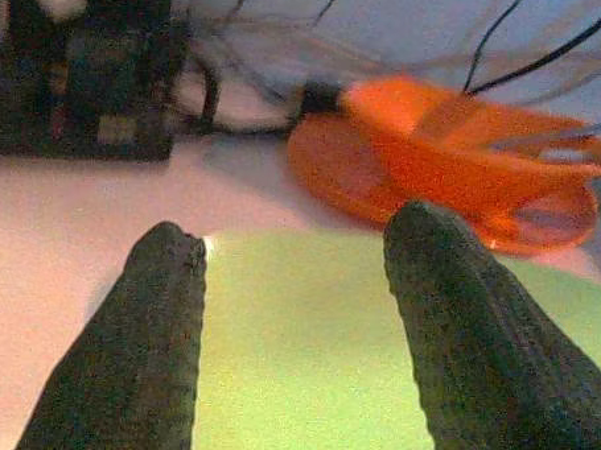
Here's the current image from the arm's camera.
[request] Which is closer to where the photo was taken from, the point at (x=140, y=170) or the point at (x=485, y=283)?
[reply] point at (x=485, y=283)
[request] Is the point at (x=182, y=56) more than 30 inches from where the picture was taken? Answer yes or no.
[reply] no
[request] How far back from the lens is the point at (x=398, y=277)? I need it in inches. Number only.
[reply] 3.9
[request] Tell me the distance from the camera to the point at (x=525, y=426). I need it in inches. Number only.
[reply] 2.4
[request] Need depth of the point at (x=102, y=81) from the camera. I need it in inches. Number only.
[reply] 13.0
[request] What's the z-distance of the point at (x=73, y=153) from the camera? I need it in inches. Number only.
[reply] 13.3
